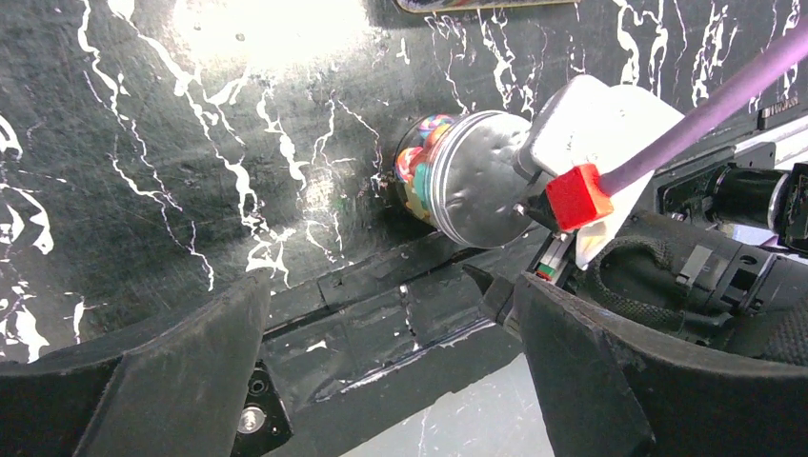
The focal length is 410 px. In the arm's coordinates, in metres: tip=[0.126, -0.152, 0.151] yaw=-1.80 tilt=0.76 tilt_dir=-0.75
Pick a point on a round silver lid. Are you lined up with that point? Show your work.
Round silver lid: pixel (478, 186)
Spot straight below the gripper: (302, 215)
Error right in the image ≈ 0.089 m
Error up in the image ≈ 0.022 m
Image right, in the arm's axes = (cos(yaw), sin(yaw)) = (cos(-1.80), sin(-1.80)) = (-0.227, -0.974)
Image up, in the arm's axes = (-sin(yaw), cos(yaw)) = (0.974, -0.227)
Move = error right * image right + error up * image up = 0.089 * (-0.227, -0.974) + 0.022 * (0.974, -0.227) = (0.001, -0.092) m
Goal = tip + move = (0.126, -0.152) + (0.001, -0.092) = (0.127, -0.244) m
Length of the move = sqrt(0.001^2 + (-0.092)^2) = 0.092 m
Lined up (within 0.02 m)? 0.092 >= 0.02, so no
